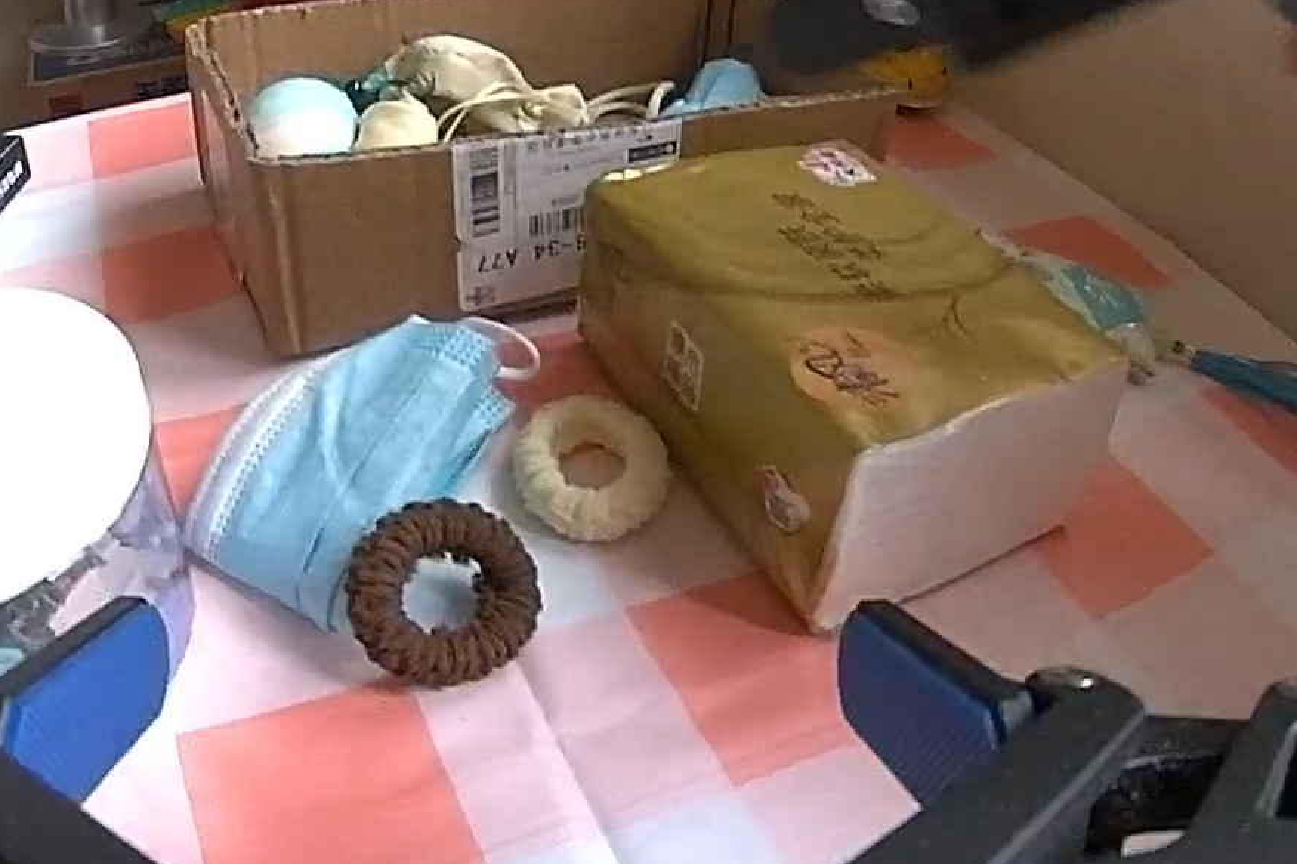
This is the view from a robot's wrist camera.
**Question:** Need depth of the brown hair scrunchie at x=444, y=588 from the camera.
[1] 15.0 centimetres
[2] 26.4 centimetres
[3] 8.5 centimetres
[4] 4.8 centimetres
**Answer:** [2]

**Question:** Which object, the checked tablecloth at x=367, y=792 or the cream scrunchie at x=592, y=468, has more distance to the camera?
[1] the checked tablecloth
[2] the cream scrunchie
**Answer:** [2]

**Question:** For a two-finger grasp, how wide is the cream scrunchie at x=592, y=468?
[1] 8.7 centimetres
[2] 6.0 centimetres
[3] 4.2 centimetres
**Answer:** [3]

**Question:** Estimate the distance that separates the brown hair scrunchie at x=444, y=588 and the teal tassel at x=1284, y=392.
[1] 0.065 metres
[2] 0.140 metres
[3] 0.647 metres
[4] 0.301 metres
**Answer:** [4]

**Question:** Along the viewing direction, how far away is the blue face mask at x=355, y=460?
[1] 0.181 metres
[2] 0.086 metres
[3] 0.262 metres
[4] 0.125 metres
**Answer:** [3]

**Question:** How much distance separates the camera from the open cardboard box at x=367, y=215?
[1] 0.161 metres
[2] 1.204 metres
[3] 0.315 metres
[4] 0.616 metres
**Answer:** [3]

